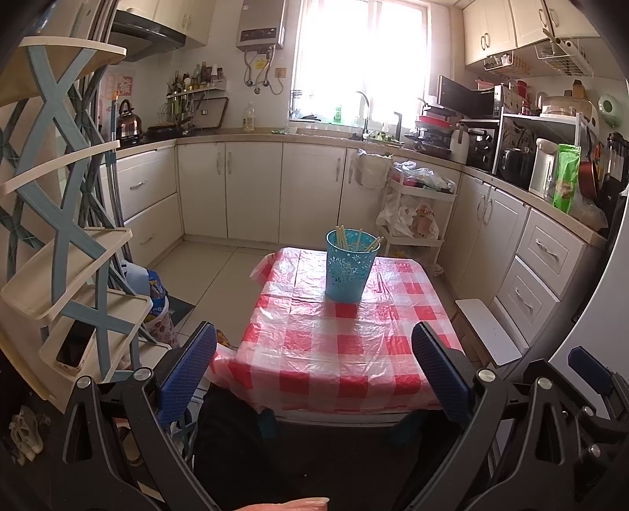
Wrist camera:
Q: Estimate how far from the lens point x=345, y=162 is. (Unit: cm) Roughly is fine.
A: Estimated at 134 cm.
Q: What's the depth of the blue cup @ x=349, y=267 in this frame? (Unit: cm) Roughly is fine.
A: Close to 56 cm.
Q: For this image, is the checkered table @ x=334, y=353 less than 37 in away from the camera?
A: Yes.
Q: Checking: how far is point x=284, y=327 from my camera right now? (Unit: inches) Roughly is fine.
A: 21 in, roughly.
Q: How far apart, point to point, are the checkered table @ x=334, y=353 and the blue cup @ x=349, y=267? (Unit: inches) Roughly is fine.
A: Estimated: 8 in.
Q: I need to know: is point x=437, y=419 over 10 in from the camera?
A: Yes.
